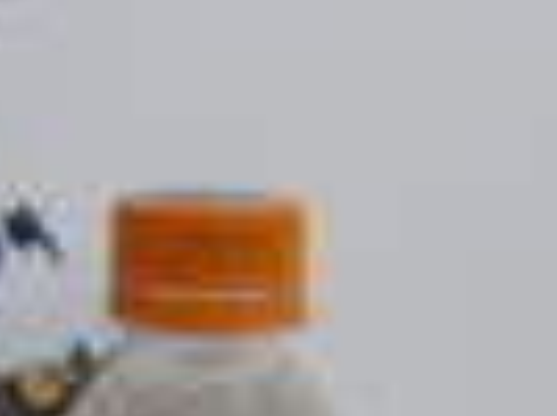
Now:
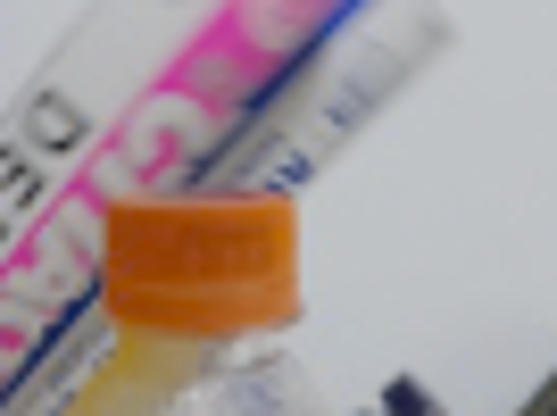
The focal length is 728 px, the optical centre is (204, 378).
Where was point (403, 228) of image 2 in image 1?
[92, 130]
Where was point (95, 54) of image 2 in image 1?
out of view
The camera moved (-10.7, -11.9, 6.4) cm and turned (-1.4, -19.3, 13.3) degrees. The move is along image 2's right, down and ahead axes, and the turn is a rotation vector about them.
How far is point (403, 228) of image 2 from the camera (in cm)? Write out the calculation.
Same point in image 1: (92, 130)
Lens distortion: too large to triangulate
Depth by eye ≈ 59.1 cm
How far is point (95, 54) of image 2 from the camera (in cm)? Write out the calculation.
Same point in image 1: out of view, so can't triangulate
Depth by eye ≈ 23.0 cm
